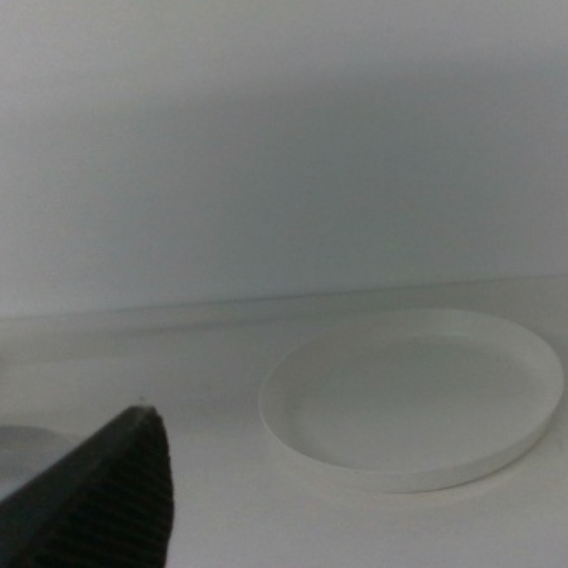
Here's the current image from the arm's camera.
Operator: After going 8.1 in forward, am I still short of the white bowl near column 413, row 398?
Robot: Yes
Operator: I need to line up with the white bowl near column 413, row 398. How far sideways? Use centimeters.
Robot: Right by 2.5 cm
